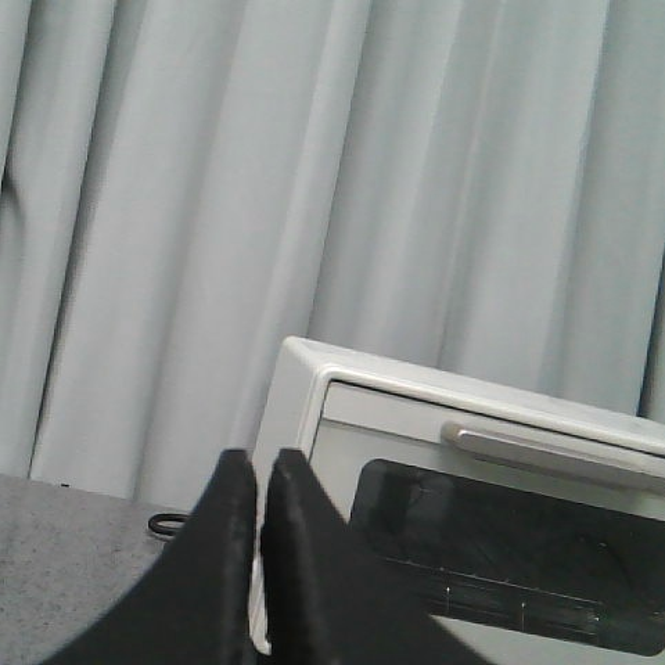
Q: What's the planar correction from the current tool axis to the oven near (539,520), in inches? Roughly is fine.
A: Right by 7in / down by 8in.
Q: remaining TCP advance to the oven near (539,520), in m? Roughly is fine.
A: Approx. 0.25m.
